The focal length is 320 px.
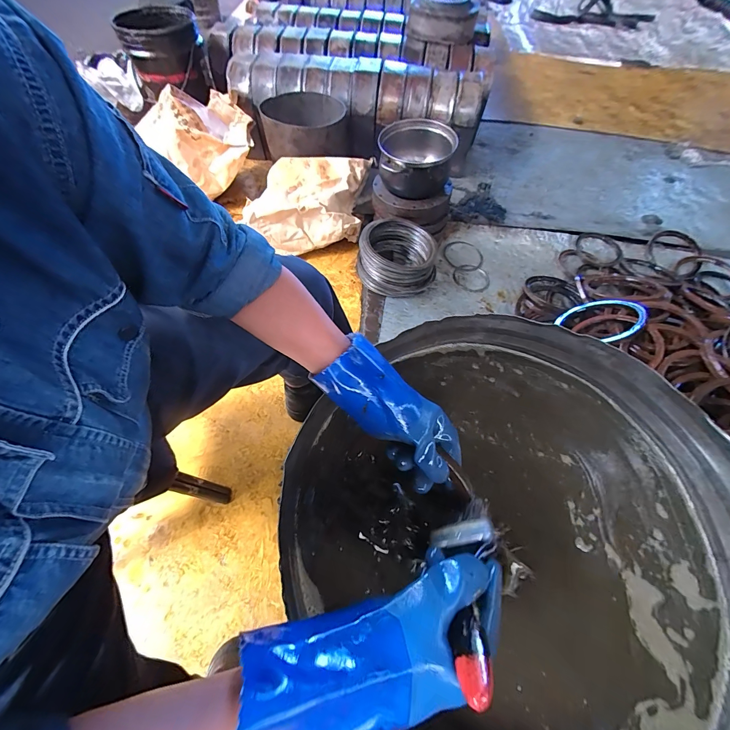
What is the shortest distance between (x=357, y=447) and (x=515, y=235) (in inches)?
40.75

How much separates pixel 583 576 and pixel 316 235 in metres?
1.008

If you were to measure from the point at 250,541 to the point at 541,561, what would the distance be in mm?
553

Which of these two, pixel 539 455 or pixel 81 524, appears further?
pixel 539 455

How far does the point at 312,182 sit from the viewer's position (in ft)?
3.318

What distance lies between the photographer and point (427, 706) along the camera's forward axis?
0.231 meters

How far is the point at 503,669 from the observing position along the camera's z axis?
14.27 inches

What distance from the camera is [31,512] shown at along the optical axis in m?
0.193

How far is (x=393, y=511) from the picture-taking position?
1.432 ft

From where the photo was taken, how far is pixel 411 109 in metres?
1.260

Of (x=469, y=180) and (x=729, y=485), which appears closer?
(x=729, y=485)

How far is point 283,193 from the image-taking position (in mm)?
972

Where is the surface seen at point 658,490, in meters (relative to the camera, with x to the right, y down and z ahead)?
(0.434, 0.186, 0.477)

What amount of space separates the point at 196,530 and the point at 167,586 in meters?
0.104

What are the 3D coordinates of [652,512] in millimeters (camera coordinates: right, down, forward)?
(410, 210, 459)

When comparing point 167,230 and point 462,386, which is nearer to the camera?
point 167,230

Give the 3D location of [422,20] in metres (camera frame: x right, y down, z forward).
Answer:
(0.268, -1.590, 1.486)

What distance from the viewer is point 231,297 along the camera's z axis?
333 mm

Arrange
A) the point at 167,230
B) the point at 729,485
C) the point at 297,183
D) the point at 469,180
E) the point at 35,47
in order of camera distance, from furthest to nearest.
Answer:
the point at 469,180, the point at 297,183, the point at 729,485, the point at 167,230, the point at 35,47

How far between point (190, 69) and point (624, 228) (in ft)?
6.220

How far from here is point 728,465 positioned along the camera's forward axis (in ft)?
1.381

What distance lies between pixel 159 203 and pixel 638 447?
0.683 metres

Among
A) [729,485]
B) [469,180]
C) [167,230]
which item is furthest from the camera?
[469,180]
